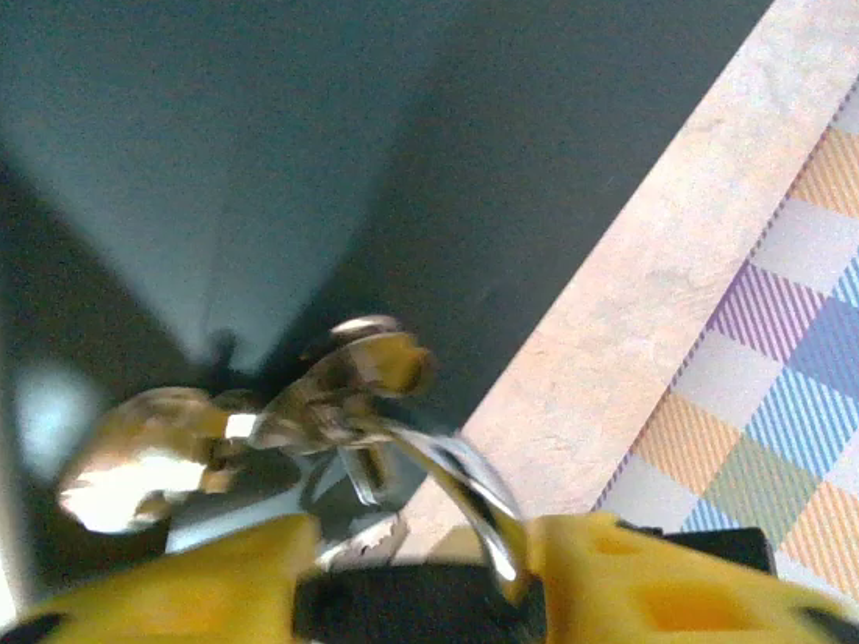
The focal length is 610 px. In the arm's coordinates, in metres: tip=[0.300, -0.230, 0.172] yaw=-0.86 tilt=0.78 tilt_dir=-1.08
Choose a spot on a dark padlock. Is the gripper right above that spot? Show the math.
Dark padlock: pixel (402, 613)
Going straight down, the gripper lands at: (75, 225)
Gap right in the image ≈ -0.011 m, after correcting for the viewing angle (in raw pixels, the point is right of the landing spot)
Gap up in the image ≈ 0.004 m
Image right, in the arm's axes = (cos(yaw), sin(yaw)) = (cos(-0.86), sin(-0.86)) = (0.652, -0.758)
Image up, in the arm's axes = (-sin(yaw), cos(yaw)) = (0.758, 0.652)
Move = gap right * image right + gap up * image up = -0.011 * (0.652, -0.758) + 0.004 * (0.758, 0.652) = (-0.004, 0.011) m
Target = tip + move = (0.300, -0.230) + (-0.004, 0.011) = (0.296, -0.219) m
Length of the move = sqrt((-0.004)^2 + 0.011^2) = 0.012 m
Lined up (within 0.02 m)? 0.012 < 0.02, so yes
